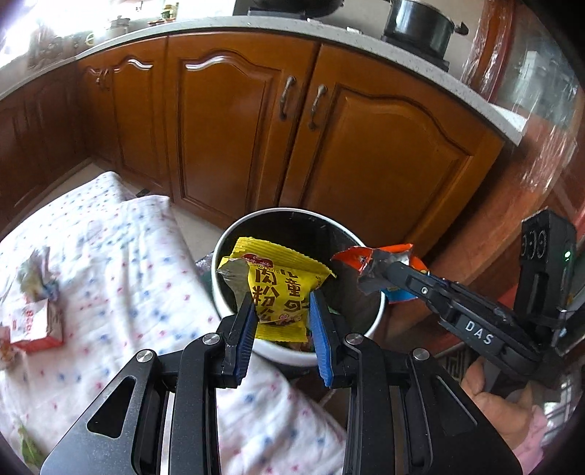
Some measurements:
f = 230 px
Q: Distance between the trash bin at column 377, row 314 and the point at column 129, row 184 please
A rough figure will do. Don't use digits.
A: one hundred twenty-three centimetres
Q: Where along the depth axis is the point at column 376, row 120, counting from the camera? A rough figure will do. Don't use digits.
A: thirty-nine centimetres
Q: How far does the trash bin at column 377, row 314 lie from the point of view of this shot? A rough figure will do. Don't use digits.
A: twenty-two centimetres
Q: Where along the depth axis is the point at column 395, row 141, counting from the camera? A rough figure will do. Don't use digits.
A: forty centimetres
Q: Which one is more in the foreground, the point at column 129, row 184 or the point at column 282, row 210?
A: the point at column 282, row 210
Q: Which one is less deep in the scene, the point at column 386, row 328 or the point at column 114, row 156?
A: the point at column 386, row 328
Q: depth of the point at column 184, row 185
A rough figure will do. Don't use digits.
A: seventy-eight centimetres
